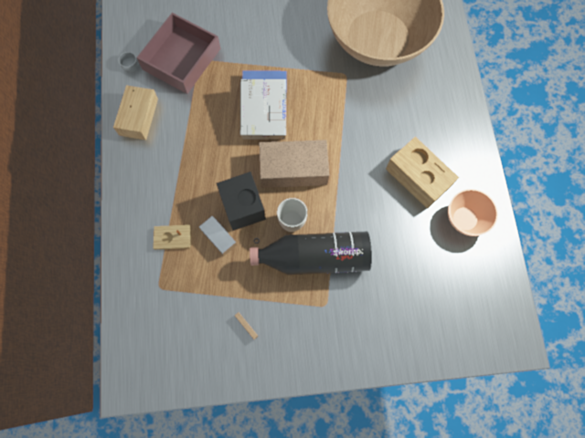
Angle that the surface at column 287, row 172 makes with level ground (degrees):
1
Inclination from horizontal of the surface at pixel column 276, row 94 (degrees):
14
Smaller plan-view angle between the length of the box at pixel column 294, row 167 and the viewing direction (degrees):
86
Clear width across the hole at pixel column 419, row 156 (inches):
1.3
